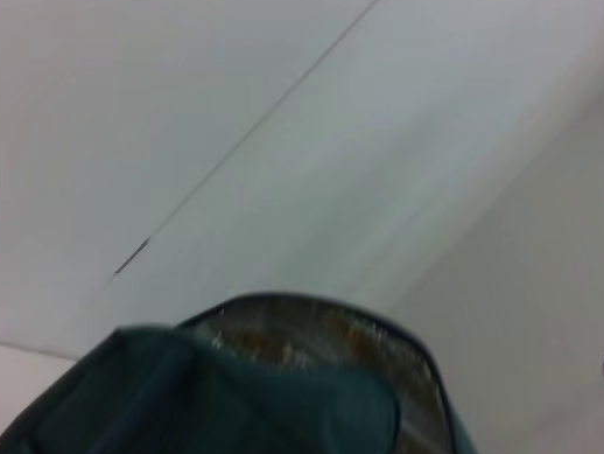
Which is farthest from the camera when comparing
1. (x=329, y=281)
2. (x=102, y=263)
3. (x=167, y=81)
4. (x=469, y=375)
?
(x=469, y=375)

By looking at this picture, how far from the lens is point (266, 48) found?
0.615 meters

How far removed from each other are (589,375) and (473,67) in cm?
88.1

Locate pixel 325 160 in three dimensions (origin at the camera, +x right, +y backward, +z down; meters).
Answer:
(0.029, -0.860, -0.080)

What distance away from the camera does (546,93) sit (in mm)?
1365

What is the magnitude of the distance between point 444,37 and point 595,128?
99.1 centimetres

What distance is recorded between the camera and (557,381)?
1579 millimetres

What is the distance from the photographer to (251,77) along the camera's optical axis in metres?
0.627

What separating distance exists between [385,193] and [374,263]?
260 millimetres

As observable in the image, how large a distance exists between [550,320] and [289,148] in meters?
1.062

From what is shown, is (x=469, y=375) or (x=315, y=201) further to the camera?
(x=469, y=375)

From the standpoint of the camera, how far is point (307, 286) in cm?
113.9

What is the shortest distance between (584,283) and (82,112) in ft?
4.535

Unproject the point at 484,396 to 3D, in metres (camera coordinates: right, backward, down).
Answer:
(0.411, -1.603, 0.382)

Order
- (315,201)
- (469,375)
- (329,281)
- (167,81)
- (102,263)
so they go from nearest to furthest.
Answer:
(167,81) < (102,263) < (315,201) < (329,281) < (469,375)

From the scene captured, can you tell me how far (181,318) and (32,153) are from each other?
40.6 cm

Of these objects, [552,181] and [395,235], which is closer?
[395,235]

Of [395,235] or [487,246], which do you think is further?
[487,246]

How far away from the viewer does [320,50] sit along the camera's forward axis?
2.234 ft

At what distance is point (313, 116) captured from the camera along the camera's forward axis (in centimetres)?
75.9

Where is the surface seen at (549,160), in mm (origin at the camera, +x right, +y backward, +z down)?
(587, -1709, -157)

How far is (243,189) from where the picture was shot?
757mm

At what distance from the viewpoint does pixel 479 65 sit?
100.9 centimetres
